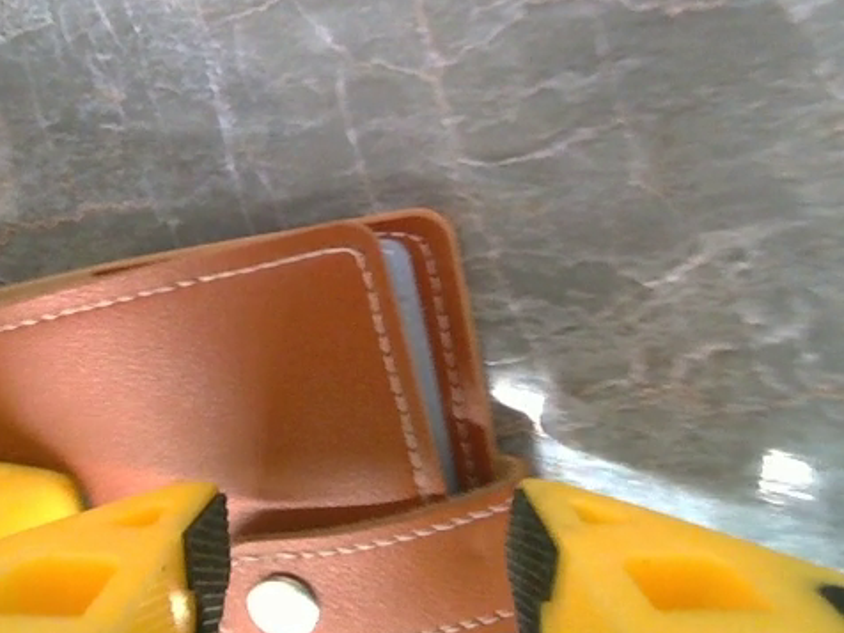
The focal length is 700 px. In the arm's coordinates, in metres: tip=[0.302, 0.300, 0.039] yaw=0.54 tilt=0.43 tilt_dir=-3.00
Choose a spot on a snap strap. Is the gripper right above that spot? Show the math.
Snap strap: at (325, 600)
Going straight down, the gripper lands at: (371, 504)
Offset right in the picture ≈ -0.005 m
Offset up in the picture ≈ -0.014 m
Picture right, in the arm's axes = (cos(yaw), sin(yaw)) = (cos(0.54), sin(0.54)) = (0.858, 0.514)
Picture up, in the arm's axes = (-sin(yaw), cos(yaw)) = (-0.514, 0.858)
Move = offset right · picture right + offset up · picture up = -0.005 · (0.858, 0.514) + (-0.014) · (-0.514, 0.858) = (0.003, -0.015) m
Goal = tip + move = (0.302, 0.300) + (0.003, -0.015) = (0.305, 0.285) m
Length of the move = √(0.003² + (-0.015)²) = 0.015 m
Lined up (within 0.02 m)? 0.015 < 0.02, so yes
